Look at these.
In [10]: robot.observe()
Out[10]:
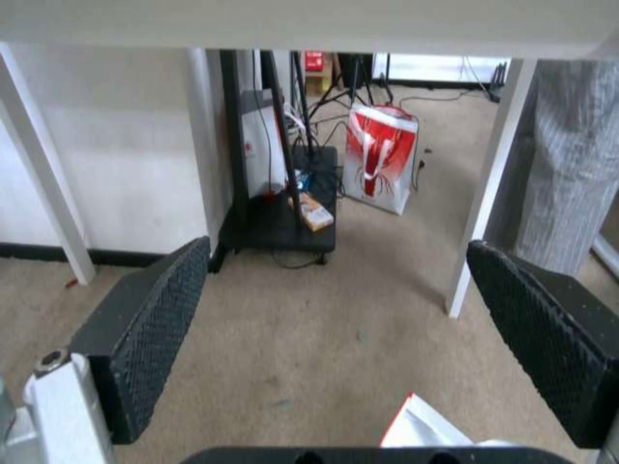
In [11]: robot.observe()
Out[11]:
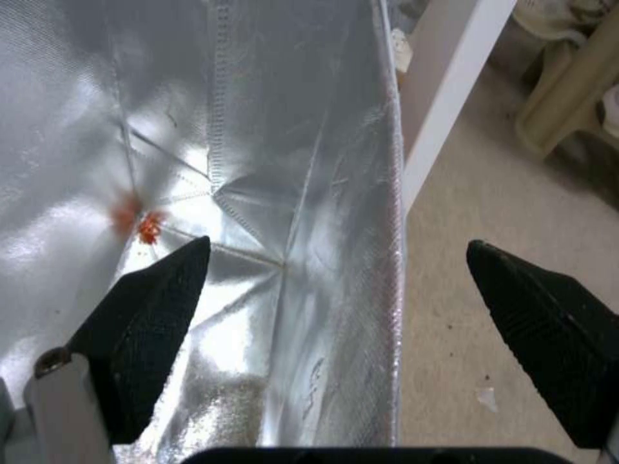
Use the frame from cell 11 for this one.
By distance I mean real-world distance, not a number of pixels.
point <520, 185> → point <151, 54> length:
65 cm
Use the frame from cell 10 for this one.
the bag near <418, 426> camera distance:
44 cm
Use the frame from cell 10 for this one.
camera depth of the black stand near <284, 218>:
119 cm
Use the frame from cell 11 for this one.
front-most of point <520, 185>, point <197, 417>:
Point <197, 417>
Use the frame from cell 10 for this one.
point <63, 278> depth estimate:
106 cm
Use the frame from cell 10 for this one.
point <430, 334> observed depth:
92 cm
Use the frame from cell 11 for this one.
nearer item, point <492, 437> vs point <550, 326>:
Point <550, 326>
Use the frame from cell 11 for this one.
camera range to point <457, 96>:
21 cm
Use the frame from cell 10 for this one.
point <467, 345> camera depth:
90 cm
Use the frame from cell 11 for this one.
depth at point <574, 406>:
8 cm
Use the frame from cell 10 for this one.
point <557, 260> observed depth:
85 cm
